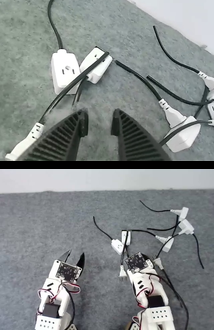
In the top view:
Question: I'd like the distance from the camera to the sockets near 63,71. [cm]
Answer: 20.1 cm or so.

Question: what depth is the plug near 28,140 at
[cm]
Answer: Approximately 16.1 cm.

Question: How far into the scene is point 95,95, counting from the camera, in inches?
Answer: Estimated at 8.9 in.

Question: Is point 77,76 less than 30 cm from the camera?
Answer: yes

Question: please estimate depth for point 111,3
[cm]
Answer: Around 36.2 cm.

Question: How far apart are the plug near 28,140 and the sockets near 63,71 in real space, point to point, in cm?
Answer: The distance is about 8.0 cm.

